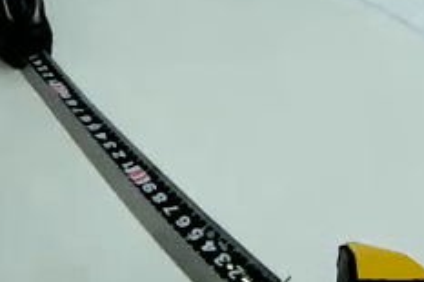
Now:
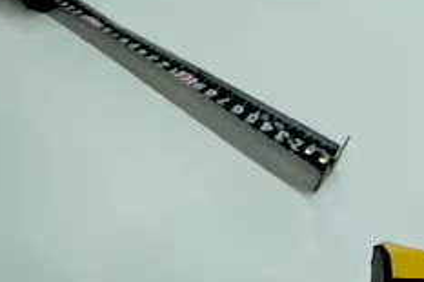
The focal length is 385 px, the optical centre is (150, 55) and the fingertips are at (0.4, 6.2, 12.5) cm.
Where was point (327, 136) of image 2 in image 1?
[269, 268]
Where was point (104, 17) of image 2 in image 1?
[73, 84]
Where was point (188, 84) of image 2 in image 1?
[137, 184]
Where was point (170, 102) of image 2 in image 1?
[117, 197]
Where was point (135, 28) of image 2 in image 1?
[103, 100]
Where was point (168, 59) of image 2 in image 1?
[126, 148]
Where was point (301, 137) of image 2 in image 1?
[242, 264]
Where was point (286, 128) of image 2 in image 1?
[229, 251]
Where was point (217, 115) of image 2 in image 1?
[159, 223]
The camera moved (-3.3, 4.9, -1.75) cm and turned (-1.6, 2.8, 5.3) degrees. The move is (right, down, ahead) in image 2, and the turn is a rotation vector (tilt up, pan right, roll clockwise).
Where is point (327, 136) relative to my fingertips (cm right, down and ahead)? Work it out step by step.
Same point in image 1: (269, 268)
Lens distortion: too large to triangulate
Estimated depth ≈ 19.9 cm
Right of the camera ≈ 10.0 cm
Down from the camera ≈ 4.6 cm
Offset = (right, down, depth) − fingertips = (10.0, 4.6, 19.9) − (0.4, 6.2, 12.5) = (9.6, -1.6, 7.4) cm
Is that point where the fingertips would close? no
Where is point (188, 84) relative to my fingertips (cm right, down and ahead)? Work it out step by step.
Same point in image 1: (137, 184)
Lens distortion: small
Without the rotation = (137, 184) rotated by (1.6, -2.8, -5.3) degrees = (130, 174)
Disparity in y = 174 − 84 = 90 px
Pixels from centre = 174 − 55 = 119 px
Depth = (focal length × move down − pixels from centre × move ahead) ÷ disparity = (385 × 4.9 − 119 × (-1.75)) ÷ 90 = (1886.5 − (-208.25)) ÷ 90 = 2094.75 ÷ 90 = 23.3 cm
Right of the camera = (x − centre x) × depth ÷ focal length = (188 − 150) × 23.3 ÷ 385 = 2.3 cm
Down from the camera = (y − centre y) × depth ÷ focal length = (84 − 55) × 23.3 ÷ 385 = 1.8 cm
Offset = (right, down, depth) − fingertips = (2.3, 1.8, 23.3) − (0.4, 6.2, 12.5) = (1.9, -4.4, 10.8) cm
Is that point where the fingertips would close? no
